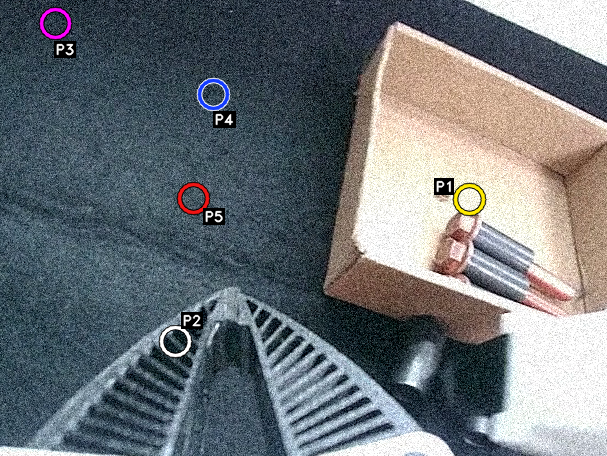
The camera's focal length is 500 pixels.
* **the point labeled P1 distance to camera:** 0.286 meters
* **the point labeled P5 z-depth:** 0.220 meters
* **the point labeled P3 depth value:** 0.240 meters
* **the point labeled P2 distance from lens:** 0.106 meters
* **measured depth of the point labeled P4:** 0.256 meters
